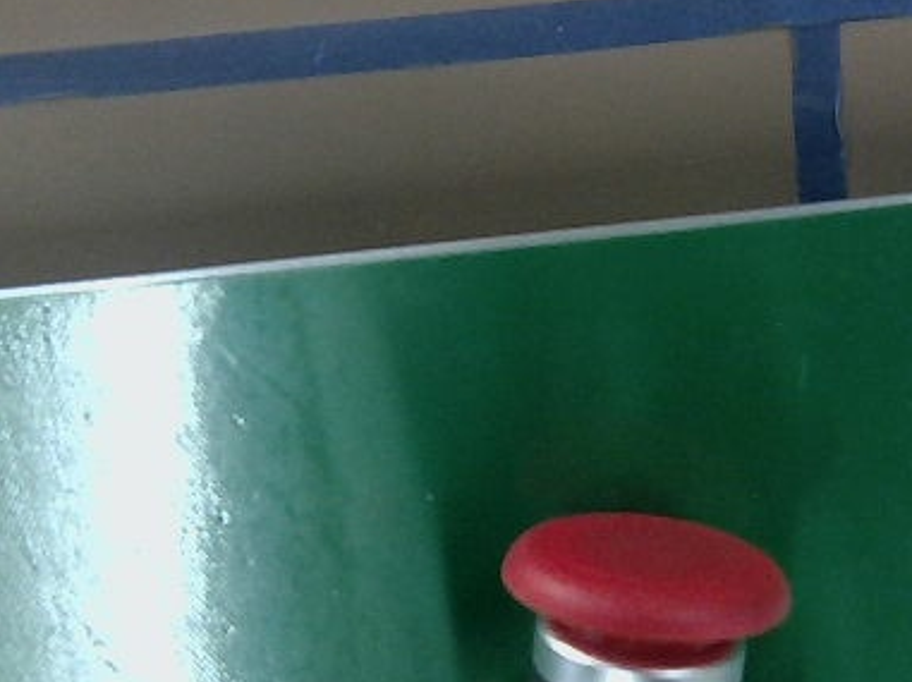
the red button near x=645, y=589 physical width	2.3 cm.
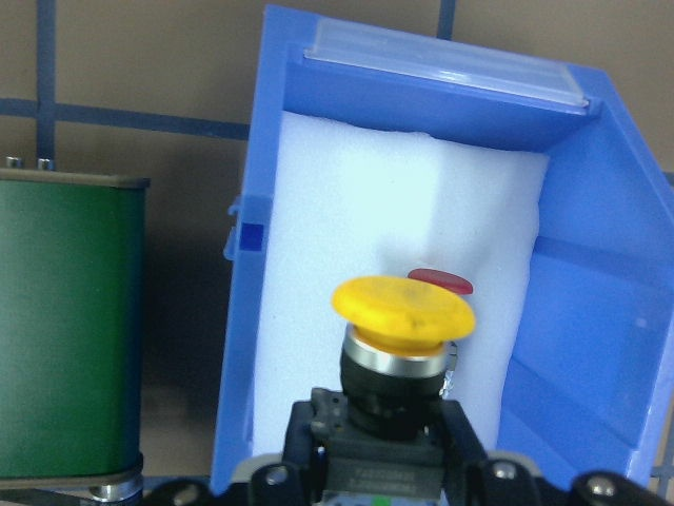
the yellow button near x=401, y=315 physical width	4.4 cm.
